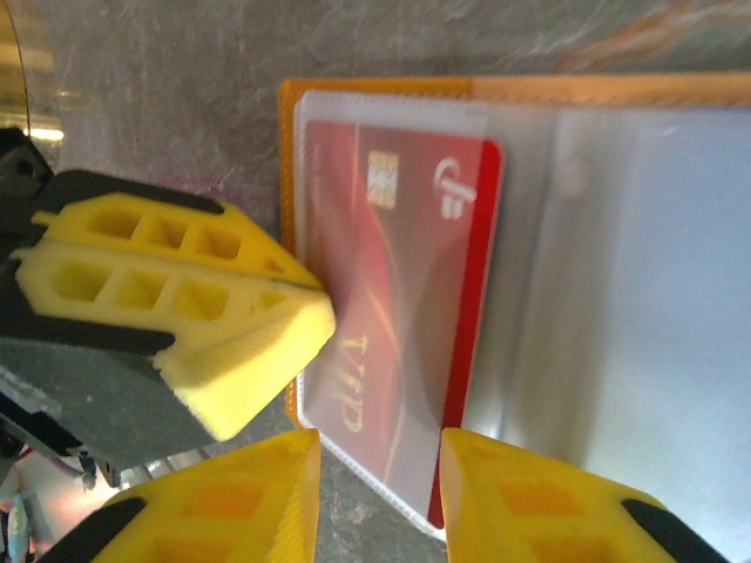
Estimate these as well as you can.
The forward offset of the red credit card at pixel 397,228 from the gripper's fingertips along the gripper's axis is 0.9 inches.
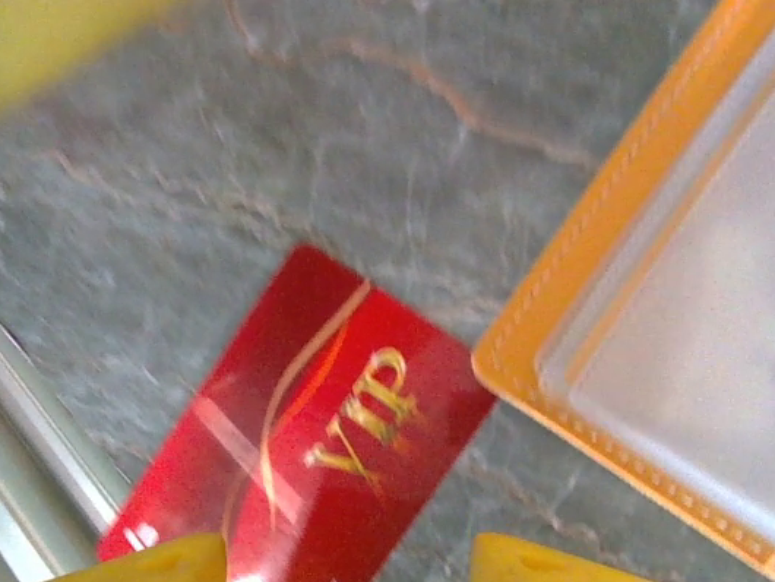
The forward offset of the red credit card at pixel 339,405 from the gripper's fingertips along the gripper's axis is 1.2 inches.
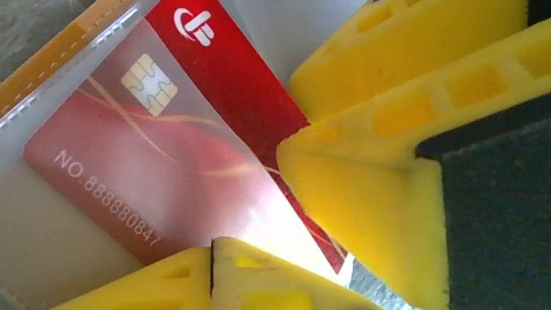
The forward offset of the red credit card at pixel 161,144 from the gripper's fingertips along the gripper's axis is 0.3 inches.
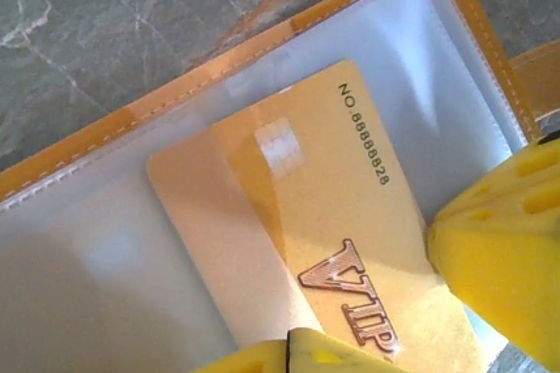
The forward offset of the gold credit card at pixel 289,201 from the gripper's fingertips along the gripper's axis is 0.9 inches.
